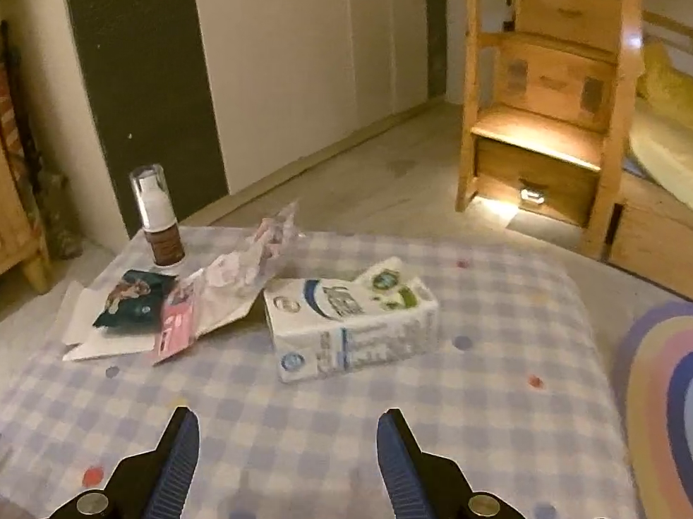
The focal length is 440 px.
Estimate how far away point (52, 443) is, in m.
0.254
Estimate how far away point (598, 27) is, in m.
1.072
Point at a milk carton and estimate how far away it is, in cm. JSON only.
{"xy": [351, 319], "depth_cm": 26.1}
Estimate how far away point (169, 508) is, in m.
0.086
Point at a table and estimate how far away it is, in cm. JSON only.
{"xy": [492, 433], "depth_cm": 23.0}
